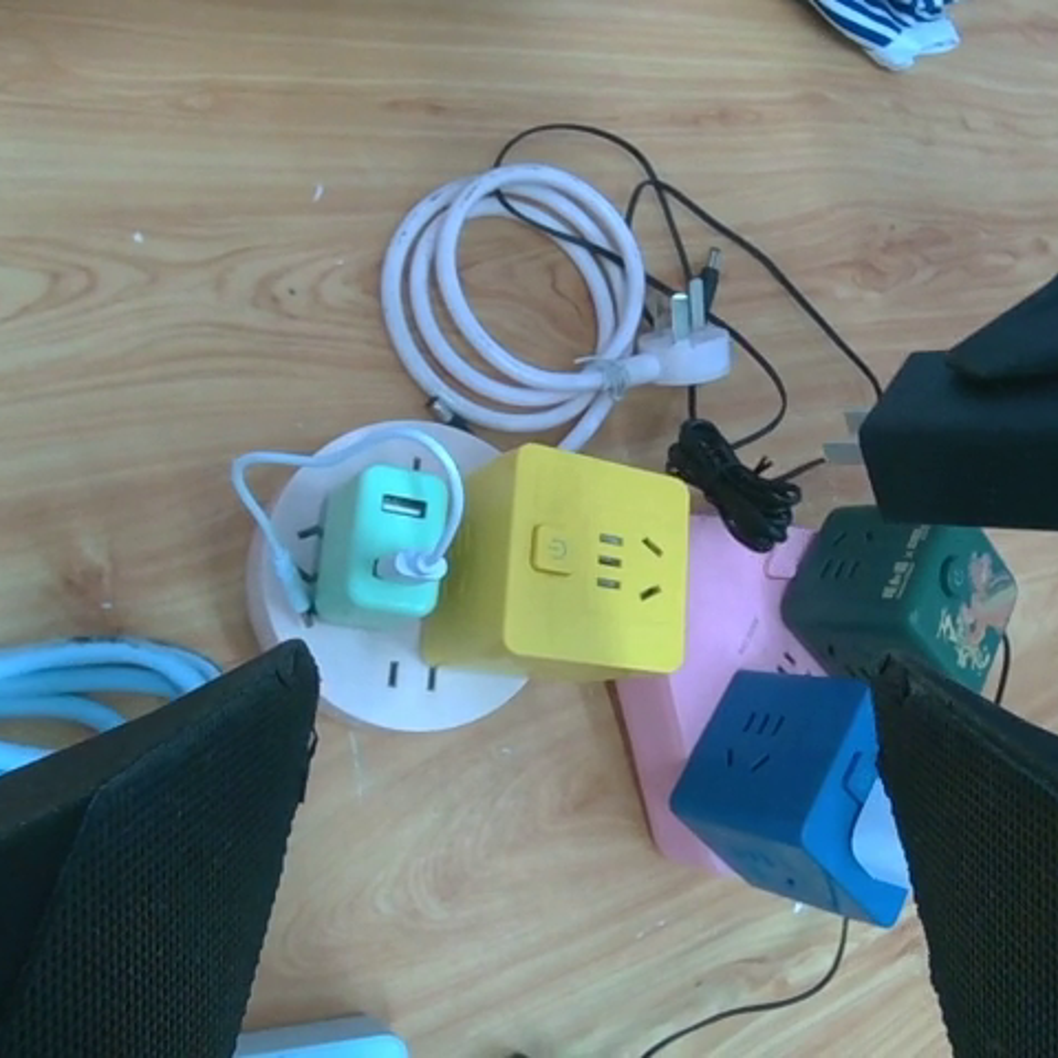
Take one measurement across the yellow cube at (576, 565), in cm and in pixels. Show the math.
Actual size ≈ 6.8 cm
Edge pixels: (451, 551), (683, 577)
Size in pixels = √((683 − 451)² + (577 − 551)²) = 233 px
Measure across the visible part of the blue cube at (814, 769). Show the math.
Actual size ≈ 7.5 cm
Edge pixels: (774, 890), (845, 679)
Size in pixels = √((845 − 774)² + (890 − 679)²) = 223 px
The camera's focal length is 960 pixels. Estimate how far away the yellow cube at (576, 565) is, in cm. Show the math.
Distance from the camera = focal length × actual size / size in pixels = 960 × 6.8 / 233 = 28.0 cm
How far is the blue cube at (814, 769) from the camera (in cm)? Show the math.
Distance from the camera = focal length × actual size / size in pixels = 960 × 7.5 / 223 = 32.3 cm
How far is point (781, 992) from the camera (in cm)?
37.9
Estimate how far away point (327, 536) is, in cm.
26.9
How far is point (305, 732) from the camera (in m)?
0.143
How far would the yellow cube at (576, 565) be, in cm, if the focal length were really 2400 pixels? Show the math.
Distance from the camera = focal length × actual size / size in pixels = 2400 × 6.8 / 233 = 70.0 cm
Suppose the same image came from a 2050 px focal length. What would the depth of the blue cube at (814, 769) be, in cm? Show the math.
Distance from the camera = focal length × actual size / size in pixels = 2050 × 7.5 / 223 = 68.9 cm
